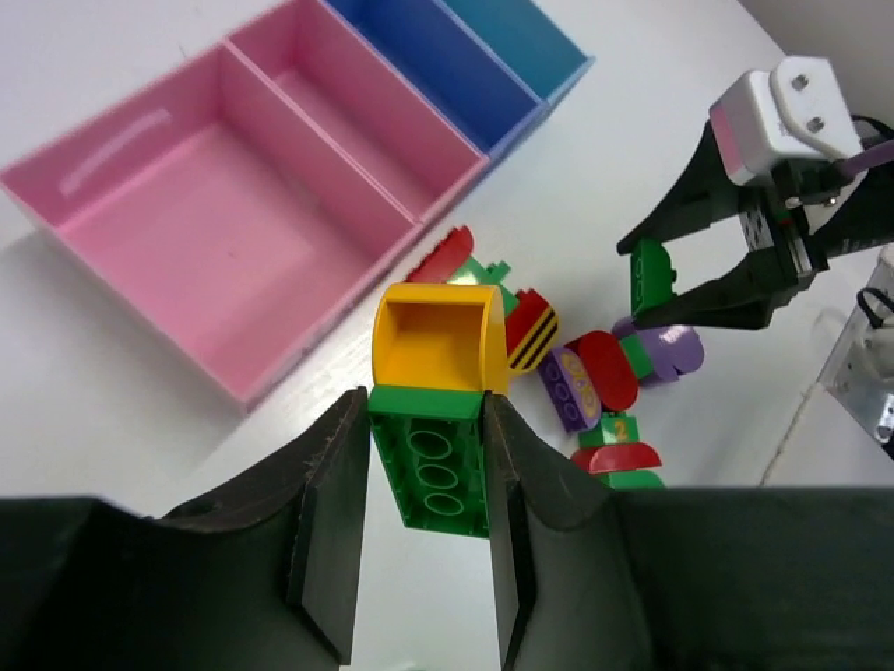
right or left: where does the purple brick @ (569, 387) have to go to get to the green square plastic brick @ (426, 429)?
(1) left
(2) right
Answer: 1
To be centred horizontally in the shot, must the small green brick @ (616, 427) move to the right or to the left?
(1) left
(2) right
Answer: 1
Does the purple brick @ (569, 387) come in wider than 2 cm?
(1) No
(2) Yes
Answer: 2
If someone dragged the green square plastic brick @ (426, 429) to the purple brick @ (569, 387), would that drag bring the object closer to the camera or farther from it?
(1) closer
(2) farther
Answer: 2
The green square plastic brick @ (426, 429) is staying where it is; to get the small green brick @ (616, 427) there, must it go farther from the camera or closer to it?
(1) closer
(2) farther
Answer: 1
